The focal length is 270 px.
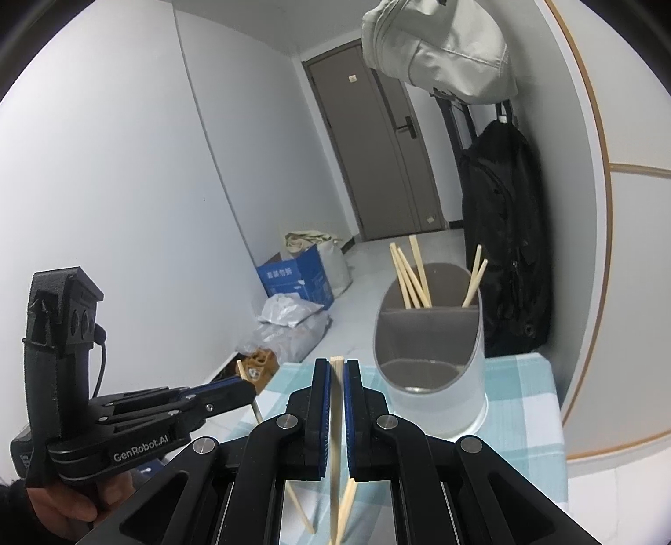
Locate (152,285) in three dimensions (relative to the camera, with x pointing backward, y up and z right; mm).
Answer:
(-938, -36, -755)

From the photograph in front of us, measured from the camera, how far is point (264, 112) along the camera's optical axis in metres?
1.70

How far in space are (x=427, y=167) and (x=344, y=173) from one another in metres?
0.78

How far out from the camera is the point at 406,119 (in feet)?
6.70

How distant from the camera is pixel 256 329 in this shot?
1.36 meters

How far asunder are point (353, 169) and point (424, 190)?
0.69 metres

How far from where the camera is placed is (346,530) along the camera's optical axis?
0.563 feet

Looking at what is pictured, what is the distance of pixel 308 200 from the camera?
2.09 metres

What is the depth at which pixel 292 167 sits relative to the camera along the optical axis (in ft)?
6.36

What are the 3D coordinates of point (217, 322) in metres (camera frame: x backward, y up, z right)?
(-1.210, -0.232, -0.570)

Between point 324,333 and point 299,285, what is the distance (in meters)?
0.28

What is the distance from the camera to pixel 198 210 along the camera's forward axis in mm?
1184

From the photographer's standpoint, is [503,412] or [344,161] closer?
[503,412]

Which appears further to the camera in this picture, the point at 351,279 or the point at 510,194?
the point at 351,279

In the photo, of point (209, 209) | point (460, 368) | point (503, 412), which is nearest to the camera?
point (460, 368)

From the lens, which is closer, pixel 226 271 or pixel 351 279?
pixel 226 271

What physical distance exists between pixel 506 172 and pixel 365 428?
406mm

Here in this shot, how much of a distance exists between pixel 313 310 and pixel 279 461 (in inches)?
50.81

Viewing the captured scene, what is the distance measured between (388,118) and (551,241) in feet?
7.19

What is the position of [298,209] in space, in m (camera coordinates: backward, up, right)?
(-1.949, 0.463, -0.271)

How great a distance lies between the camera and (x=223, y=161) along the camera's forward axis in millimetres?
1345

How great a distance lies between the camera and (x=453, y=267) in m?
0.25

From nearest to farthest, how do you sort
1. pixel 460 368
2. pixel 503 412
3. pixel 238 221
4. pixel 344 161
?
pixel 460 368 < pixel 503 412 < pixel 238 221 < pixel 344 161
